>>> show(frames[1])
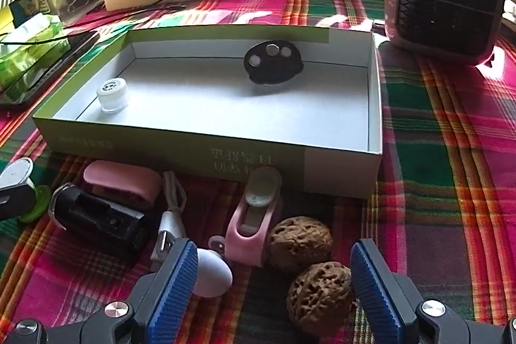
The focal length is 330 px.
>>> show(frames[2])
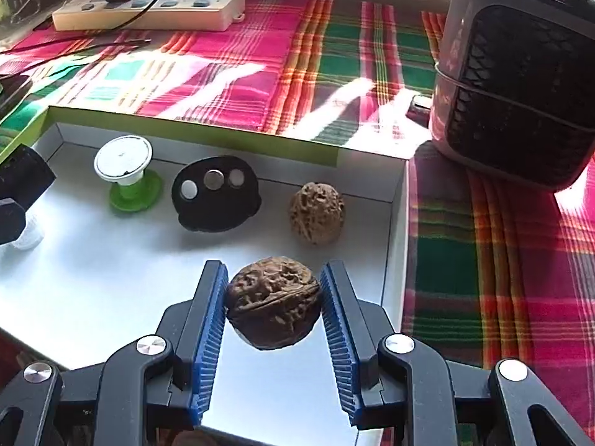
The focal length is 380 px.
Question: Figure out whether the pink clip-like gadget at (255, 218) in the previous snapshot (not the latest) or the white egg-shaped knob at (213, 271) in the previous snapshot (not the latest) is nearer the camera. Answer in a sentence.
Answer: For the white egg-shaped knob at (213, 271) in the previous snapshot (not the latest) versus the pink clip-like gadget at (255, 218) in the previous snapshot (not the latest), closer to the camera is the white egg-shaped knob.

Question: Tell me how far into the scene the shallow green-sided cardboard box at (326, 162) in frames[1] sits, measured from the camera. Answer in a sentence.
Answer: The distance between the lens and the shallow green-sided cardboard box at (326, 162) in frames[1] is 160 millimetres.

